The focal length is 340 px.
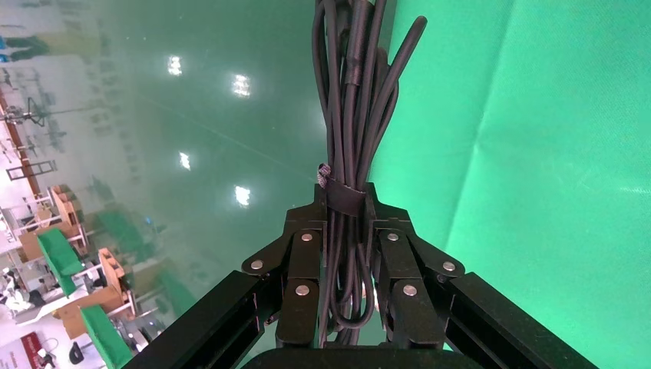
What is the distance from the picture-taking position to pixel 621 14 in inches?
9.52

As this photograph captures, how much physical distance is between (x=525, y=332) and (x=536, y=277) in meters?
0.314

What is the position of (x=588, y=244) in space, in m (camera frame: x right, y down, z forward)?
(0.241, 0.051, 0.304)

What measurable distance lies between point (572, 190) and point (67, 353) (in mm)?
4778

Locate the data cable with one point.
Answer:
(354,101)

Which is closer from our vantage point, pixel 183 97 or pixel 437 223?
pixel 437 223

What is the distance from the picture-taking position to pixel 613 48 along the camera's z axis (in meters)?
0.250

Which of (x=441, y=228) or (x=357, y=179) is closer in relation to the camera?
(x=357, y=179)

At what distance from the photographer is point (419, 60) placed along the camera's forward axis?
341 mm

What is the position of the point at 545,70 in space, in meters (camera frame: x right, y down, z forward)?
(0.185, -0.100, 0.280)

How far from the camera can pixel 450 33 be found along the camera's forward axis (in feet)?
1.032

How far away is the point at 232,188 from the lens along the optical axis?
648 millimetres

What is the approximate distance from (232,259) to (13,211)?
4077mm

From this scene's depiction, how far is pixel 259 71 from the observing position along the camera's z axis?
487 mm

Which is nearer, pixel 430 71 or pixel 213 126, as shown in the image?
pixel 430 71

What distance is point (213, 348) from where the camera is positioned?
0.280ft

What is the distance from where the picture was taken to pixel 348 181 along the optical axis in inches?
5.83

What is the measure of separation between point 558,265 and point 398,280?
0.311 metres
